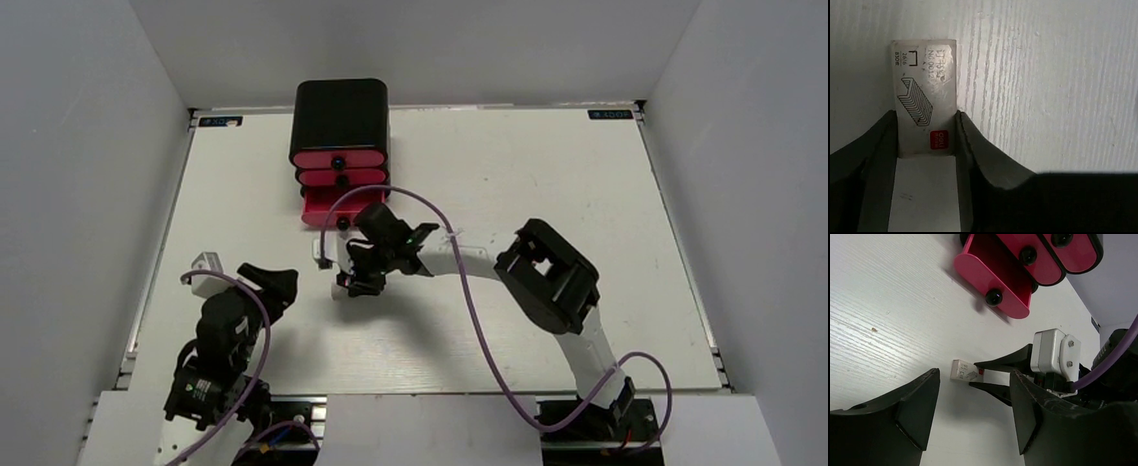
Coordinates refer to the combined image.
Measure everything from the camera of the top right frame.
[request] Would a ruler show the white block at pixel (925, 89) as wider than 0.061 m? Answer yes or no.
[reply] no
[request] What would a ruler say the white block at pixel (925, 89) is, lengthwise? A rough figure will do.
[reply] approx. 0.05 m
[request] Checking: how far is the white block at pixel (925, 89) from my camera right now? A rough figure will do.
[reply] approx. 0.14 m
